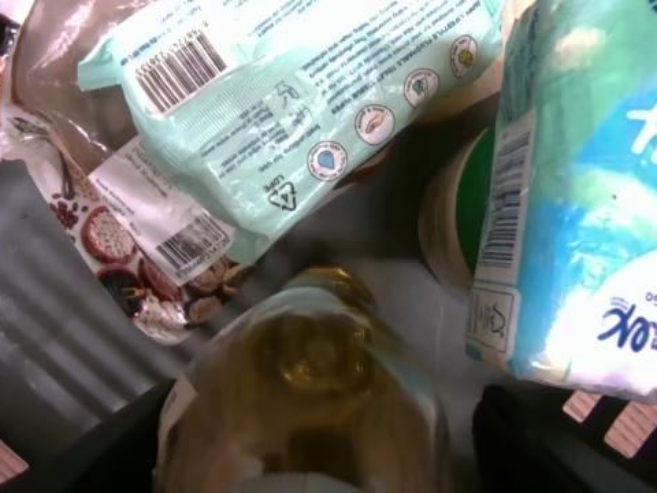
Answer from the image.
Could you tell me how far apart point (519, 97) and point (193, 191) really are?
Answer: ~10.0 centimetres
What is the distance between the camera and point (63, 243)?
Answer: ~18.7 centimetres
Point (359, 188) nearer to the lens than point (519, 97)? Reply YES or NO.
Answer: NO
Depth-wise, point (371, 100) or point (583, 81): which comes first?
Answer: point (583, 81)
